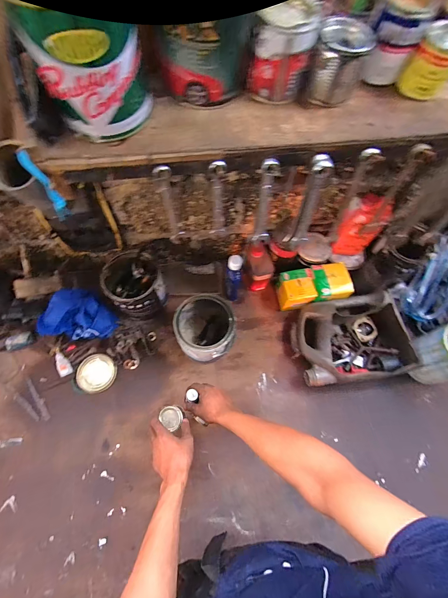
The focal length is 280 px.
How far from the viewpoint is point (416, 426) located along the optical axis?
0.744 metres

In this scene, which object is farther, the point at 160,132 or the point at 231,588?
the point at 231,588

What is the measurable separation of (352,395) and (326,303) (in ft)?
0.892

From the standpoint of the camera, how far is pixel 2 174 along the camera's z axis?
1.139 feet

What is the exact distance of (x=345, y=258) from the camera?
857 mm

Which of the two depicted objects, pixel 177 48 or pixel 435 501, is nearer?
pixel 177 48

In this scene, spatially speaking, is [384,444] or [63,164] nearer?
[63,164]

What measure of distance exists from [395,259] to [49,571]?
1134mm

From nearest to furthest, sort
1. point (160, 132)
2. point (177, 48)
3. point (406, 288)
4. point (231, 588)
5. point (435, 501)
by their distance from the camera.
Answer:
1. point (177, 48)
2. point (160, 132)
3. point (231, 588)
4. point (435, 501)
5. point (406, 288)

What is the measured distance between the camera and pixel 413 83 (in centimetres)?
36.1

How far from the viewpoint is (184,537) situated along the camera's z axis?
0.605m

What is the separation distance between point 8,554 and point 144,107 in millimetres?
911

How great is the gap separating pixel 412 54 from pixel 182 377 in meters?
0.745

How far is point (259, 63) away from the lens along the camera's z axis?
0.324m

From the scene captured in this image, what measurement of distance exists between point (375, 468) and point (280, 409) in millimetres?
270

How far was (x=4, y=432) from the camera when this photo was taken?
69.7 cm

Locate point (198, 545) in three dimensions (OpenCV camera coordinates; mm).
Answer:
(-56, 540, 603)

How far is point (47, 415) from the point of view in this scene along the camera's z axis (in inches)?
28.39

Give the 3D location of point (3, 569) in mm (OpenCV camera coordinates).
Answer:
(-473, 581, 591)

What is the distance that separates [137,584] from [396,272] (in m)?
0.891

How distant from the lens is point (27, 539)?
61.5 cm

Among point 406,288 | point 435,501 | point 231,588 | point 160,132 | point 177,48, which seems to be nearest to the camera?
point 177,48

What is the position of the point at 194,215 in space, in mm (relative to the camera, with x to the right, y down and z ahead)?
(-79, -223, 740)
